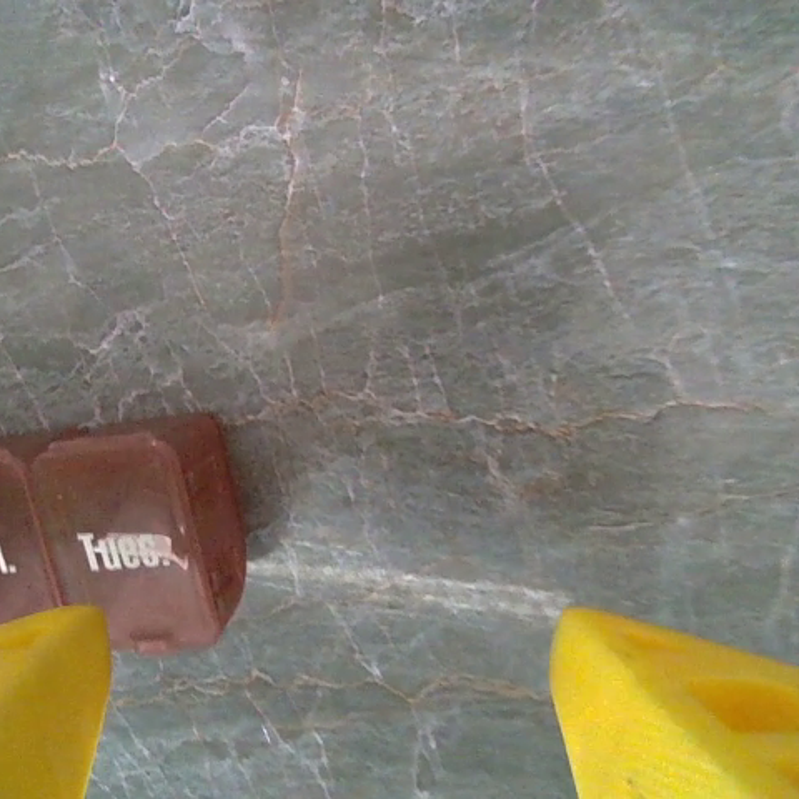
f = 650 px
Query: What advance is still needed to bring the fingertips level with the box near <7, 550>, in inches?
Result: 0.9 in in the pointing direction.
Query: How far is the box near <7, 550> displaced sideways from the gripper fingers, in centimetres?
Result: 5.8 cm to the left.
